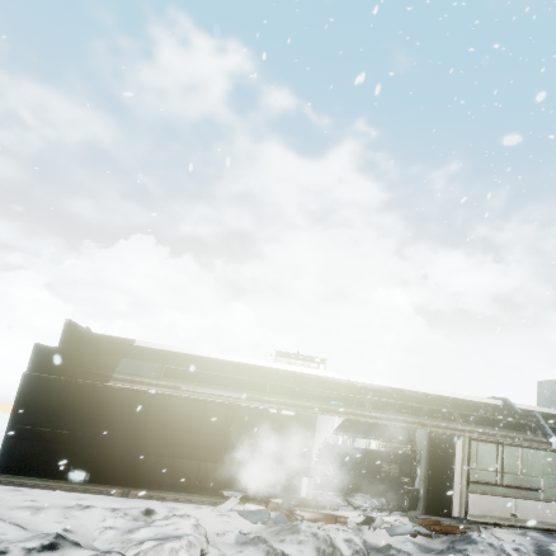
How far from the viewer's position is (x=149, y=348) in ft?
50.4

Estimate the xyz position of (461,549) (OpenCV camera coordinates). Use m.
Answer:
(4.72, 7.05, 9.34)

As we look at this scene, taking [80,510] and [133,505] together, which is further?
[133,505]

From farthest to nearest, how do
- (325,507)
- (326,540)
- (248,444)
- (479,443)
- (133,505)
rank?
1. (479,443)
2. (248,444)
3. (325,507)
4. (133,505)
5. (326,540)

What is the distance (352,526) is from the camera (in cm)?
1069

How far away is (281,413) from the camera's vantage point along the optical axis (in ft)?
41.9

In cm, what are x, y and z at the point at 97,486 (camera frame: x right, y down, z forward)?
(-487, 576, 1066)

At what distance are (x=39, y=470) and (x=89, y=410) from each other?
6.46ft

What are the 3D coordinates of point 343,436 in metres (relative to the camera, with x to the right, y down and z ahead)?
(3.50, 8.63, 20.53)

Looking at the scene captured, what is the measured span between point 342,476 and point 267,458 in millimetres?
8316

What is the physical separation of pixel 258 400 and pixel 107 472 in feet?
15.8

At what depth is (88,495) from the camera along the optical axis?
10.3 metres

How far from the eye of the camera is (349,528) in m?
10.4

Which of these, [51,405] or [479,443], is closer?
[51,405]

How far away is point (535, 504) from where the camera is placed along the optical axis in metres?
12.8

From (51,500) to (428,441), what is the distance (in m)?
11.1

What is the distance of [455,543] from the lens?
9.64 m

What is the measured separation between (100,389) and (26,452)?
2.50 metres

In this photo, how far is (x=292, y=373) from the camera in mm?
15704

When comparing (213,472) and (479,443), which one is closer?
(213,472)

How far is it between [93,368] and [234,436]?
16.0 feet

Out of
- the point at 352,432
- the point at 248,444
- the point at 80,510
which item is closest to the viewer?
the point at 80,510

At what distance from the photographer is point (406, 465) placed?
1975cm
